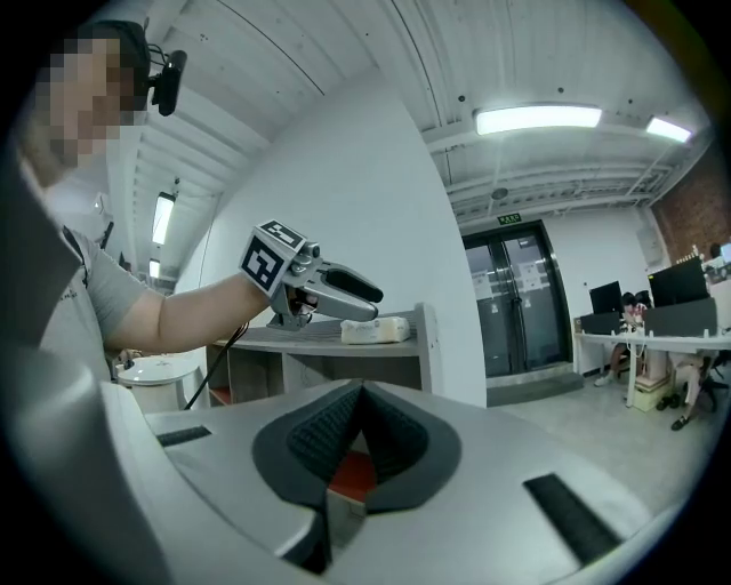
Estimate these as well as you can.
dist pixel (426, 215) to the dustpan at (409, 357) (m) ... Not in the image
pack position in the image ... (377, 330)
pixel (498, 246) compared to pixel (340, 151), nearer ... pixel (340, 151)
